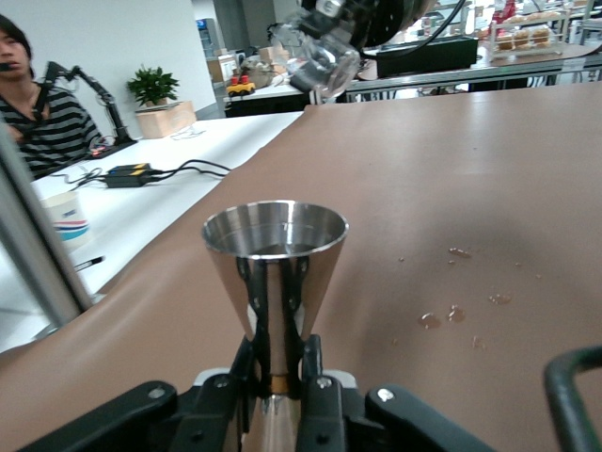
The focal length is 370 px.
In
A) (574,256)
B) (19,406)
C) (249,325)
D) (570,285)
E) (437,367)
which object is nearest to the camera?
(249,325)

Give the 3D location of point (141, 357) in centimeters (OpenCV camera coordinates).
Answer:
(-16.4, 12.9, 36.6)

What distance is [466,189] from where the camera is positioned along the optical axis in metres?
0.598

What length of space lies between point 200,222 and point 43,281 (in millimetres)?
279

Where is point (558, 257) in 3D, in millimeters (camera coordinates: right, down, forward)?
(291, 31, 413)

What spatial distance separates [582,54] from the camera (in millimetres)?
1643

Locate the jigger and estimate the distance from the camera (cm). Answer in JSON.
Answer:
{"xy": [274, 268], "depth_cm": 10.0}

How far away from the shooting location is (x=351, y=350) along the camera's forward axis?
0.337 meters

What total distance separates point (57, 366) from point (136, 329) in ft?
0.258

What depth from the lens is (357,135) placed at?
3.231ft

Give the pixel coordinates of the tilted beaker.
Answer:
(320, 58)

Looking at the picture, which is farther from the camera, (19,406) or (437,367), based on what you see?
(19,406)

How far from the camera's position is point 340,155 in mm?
849

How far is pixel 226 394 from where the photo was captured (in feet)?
0.368

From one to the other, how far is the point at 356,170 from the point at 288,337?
2.153ft

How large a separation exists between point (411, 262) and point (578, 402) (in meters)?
0.278

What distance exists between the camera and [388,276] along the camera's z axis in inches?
16.81

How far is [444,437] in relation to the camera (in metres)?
0.092

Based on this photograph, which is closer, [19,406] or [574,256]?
[19,406]
